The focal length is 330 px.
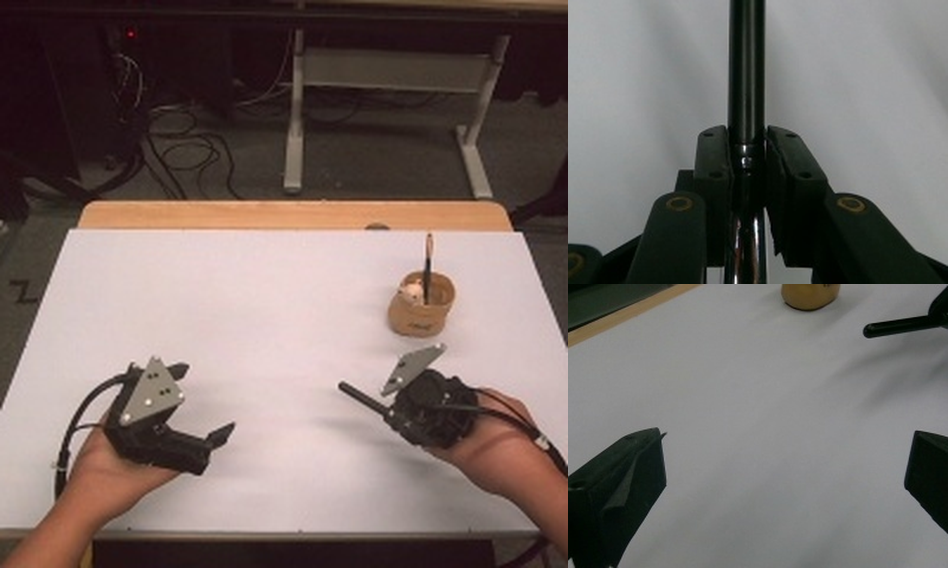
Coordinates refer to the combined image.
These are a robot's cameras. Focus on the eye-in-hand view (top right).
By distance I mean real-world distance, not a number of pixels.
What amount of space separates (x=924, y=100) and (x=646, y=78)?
0.14m

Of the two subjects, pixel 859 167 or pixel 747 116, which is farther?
pixel 859 167

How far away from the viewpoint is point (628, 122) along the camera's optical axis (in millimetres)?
138

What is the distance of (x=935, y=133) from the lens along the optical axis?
6.96 inches

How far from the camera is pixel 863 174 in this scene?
16.3 centimetres

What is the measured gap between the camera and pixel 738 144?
8.8 cm

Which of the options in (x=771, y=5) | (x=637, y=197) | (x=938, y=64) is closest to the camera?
(x=637, y=197)

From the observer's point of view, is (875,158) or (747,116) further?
(875,158)

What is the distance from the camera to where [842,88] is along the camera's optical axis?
16.6 centimetres

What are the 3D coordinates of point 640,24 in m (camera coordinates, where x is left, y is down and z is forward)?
(0.055, -0.055, 0.144)

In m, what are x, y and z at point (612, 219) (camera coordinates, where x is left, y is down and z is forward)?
(0.062, 0.033, 0.132)

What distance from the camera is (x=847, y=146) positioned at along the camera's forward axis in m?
0.16

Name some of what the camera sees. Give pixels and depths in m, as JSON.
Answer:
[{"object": "pen", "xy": [747, 51], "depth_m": 0.086}]

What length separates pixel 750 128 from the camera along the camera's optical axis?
87mm

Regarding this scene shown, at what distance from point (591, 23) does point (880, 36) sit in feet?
0.47

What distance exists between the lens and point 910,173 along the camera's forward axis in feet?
0.56

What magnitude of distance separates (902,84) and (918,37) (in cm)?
2.9

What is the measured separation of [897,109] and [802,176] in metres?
0.12
